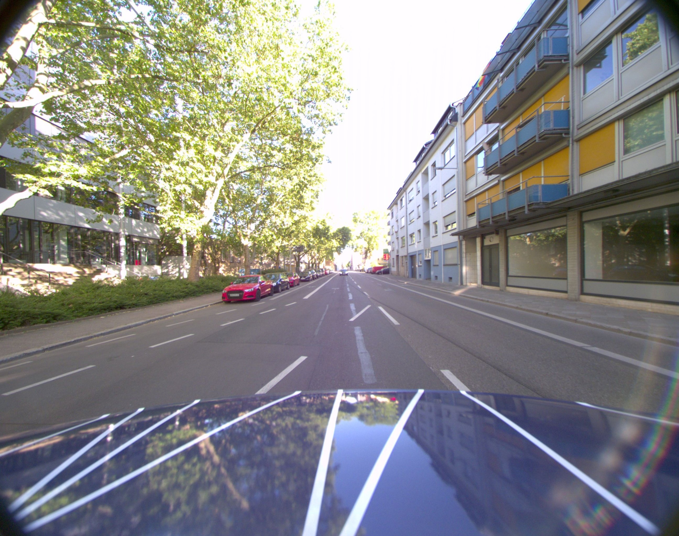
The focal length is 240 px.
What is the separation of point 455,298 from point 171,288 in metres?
15.4

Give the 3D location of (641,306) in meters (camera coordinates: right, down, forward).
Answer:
(8.90, 1.06, 7.05)

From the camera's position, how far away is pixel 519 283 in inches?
471

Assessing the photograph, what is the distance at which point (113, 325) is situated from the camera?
7784mm

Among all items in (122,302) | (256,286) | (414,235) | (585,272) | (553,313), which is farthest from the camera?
(414,235)

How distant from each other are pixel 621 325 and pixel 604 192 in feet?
12.8

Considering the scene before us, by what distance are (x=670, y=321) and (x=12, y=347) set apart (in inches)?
650

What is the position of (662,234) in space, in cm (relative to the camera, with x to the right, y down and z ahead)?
(1712, -190, 1270)

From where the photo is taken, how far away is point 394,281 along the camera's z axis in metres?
29.6

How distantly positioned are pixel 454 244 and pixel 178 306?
1860cm

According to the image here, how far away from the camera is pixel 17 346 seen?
18.9 ft

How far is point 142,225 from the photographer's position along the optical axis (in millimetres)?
25466

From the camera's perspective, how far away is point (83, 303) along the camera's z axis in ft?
27.4

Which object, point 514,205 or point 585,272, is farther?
point 514,205

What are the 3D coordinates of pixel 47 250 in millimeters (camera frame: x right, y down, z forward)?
(-22666, -1600, 18425)

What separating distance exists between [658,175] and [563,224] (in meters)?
3.89

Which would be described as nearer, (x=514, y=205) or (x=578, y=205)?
(x=578, y=205)

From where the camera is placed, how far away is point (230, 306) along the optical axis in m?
12.1

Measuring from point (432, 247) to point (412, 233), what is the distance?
7447mm

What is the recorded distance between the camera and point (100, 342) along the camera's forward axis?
6.43 metres

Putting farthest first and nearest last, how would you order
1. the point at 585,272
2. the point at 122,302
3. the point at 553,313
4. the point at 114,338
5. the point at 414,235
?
the point at 414,235 → the point at 122,302 → the point at 585,272 → the point at 553,313 → the point at 114,338

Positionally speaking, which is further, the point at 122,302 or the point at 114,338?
the point at 122,302

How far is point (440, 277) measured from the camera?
21.6m
